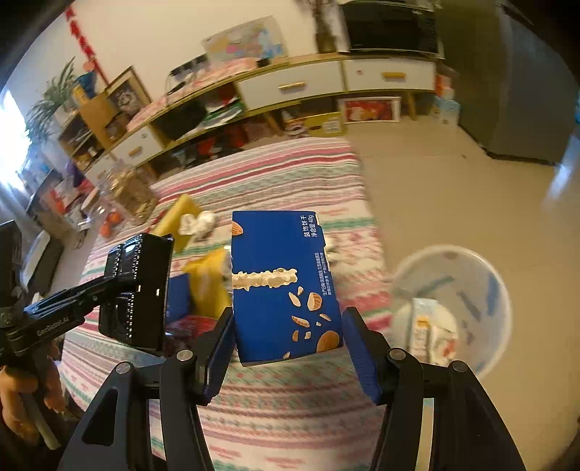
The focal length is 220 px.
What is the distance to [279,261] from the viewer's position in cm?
12.4

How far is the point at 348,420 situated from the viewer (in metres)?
0.166

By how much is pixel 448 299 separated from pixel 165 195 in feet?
2.083

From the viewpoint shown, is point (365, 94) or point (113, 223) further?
point (365, 94)

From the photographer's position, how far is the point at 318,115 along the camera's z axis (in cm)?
87.2

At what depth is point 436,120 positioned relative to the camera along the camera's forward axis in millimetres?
878

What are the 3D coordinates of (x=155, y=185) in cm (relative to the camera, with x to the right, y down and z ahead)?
(-36.7, -18.9, 50.3)

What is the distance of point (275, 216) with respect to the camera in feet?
0.447

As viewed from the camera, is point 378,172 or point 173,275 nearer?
point 173,275

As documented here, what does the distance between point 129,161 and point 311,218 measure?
4.815 ft

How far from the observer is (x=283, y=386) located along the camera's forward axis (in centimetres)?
20.1

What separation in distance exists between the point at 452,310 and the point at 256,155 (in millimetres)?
500

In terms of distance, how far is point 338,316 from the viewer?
0.386 feet

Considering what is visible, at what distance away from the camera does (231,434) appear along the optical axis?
0.179 metres

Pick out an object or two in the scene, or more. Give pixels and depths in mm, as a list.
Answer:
- counter (290, 409): 185 mm
- blue box (279, 290): 117 mm
- bin (471, 290): 258 mm

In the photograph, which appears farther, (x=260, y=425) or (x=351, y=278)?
(x=351, y=278)

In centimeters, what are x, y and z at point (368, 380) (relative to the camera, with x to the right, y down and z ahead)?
(2.8, 4.5, 6.9)

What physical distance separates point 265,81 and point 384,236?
838 millimetres
